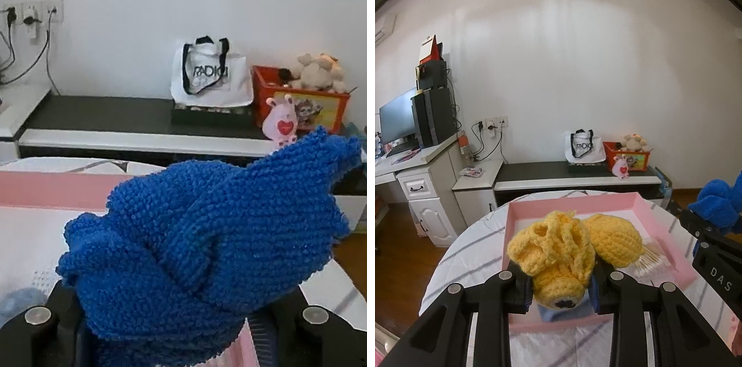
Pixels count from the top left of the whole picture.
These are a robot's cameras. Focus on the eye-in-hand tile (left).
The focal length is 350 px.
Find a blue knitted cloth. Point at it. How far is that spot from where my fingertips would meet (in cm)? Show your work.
Where the fingertips would meet: at (176, 256), depth: about 12.9 cm
Blue knitted cloth: at (212, 243), depth: about 7.2 cm
Ahead = object depth - fingertip depth = 7.2 - 12.9 = -5.7 cm
Right of the fingertips: about 0.7 cm
Down from the fingertips: about -1.9 cm
Straight-line distance = sqrt(ahead^2 + right^2 + down^2) = sqrt((-5.7)^2 + 0.7^2 + (-1.9)^2) = 6.0 cm
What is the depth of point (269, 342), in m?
0.075
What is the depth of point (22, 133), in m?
1.128
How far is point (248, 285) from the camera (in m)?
0.069
